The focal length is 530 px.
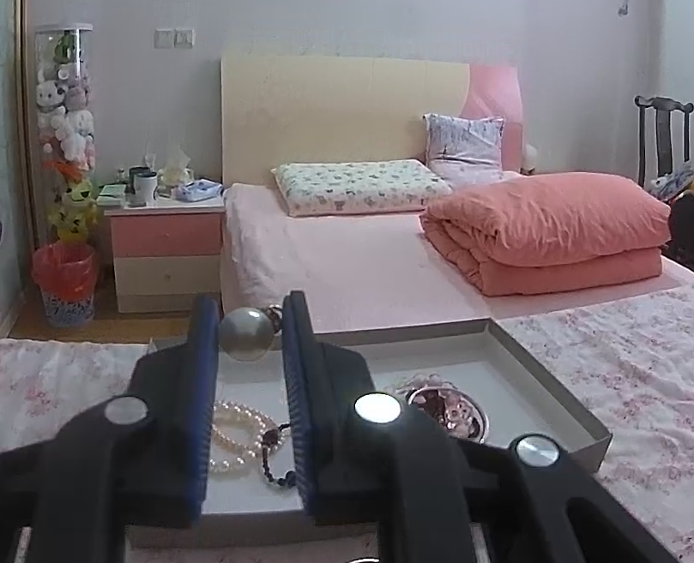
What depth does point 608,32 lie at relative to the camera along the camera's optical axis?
102.36 inches

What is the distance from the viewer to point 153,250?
6.352 feet

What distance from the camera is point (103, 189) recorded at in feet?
6.312

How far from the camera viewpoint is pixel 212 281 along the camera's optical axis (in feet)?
6.712

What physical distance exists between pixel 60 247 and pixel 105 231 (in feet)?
0.658

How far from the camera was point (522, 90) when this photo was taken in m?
2.549

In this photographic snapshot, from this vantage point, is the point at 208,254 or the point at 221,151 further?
the point at 221,151

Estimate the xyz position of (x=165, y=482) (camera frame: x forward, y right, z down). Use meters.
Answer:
(0.067, -0.023, 0.029)

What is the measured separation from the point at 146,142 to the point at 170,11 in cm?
58.9

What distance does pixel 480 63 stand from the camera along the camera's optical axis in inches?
95.10

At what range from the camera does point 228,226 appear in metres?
1.880

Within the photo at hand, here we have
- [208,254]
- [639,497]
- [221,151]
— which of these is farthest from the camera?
[221,151]

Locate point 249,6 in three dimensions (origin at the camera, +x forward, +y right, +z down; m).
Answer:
(2.017, -0.396, -1.177)

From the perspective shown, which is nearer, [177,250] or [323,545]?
[323,545]

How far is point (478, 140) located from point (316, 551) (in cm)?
227.3

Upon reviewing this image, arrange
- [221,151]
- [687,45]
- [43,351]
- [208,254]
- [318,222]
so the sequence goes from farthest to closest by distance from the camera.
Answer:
1. [687,45]
2. [221,151]
3. [208,254]
4. [318,222]
5. [43,351]

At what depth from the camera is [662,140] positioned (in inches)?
93.63

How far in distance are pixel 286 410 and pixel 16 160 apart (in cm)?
201.4

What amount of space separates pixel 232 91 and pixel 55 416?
195.0 cm

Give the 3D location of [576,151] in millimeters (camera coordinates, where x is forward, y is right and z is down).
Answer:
(2799, 1361, -685)

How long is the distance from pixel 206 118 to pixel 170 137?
18.0 cm

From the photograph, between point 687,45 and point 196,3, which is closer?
point 196,3

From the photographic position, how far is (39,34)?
1683 millimetres
